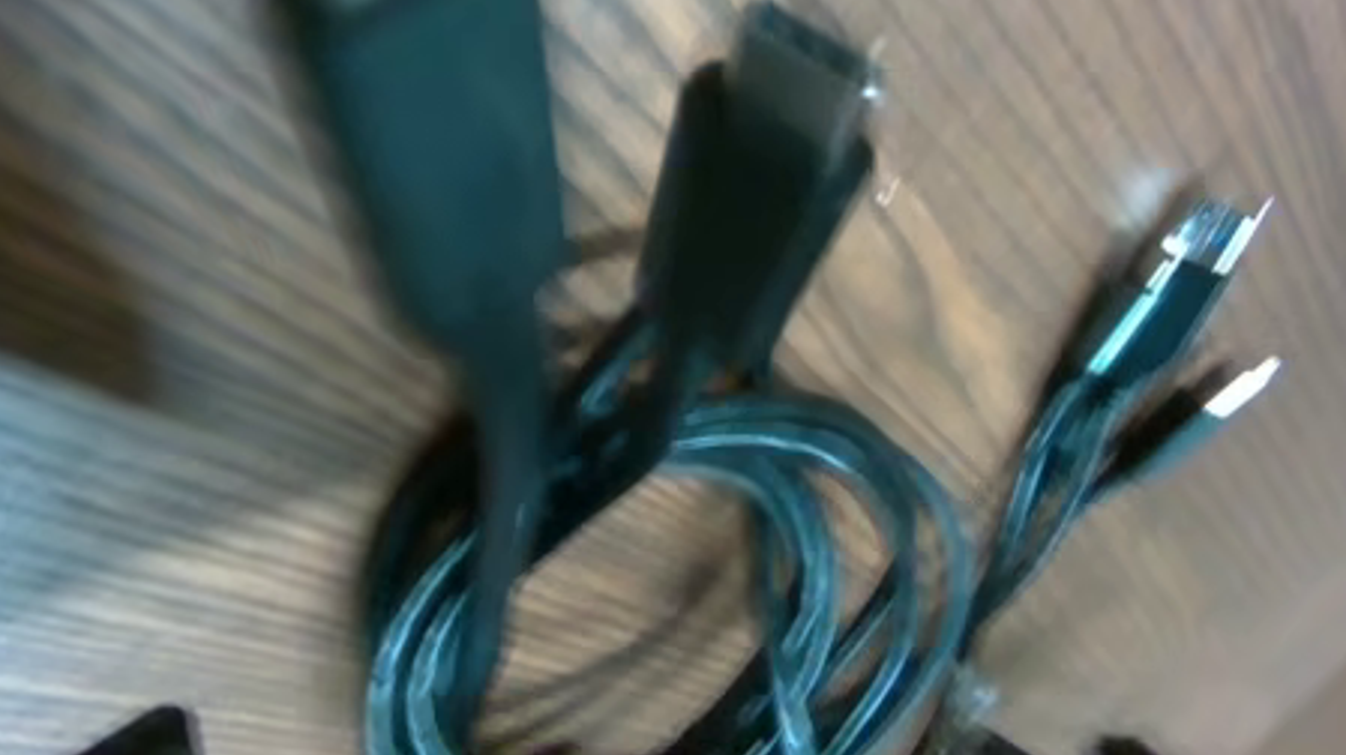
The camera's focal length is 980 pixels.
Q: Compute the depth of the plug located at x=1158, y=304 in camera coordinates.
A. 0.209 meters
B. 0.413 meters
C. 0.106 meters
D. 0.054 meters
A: A
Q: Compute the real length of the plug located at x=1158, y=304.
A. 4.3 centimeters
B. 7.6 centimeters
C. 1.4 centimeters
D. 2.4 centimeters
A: A
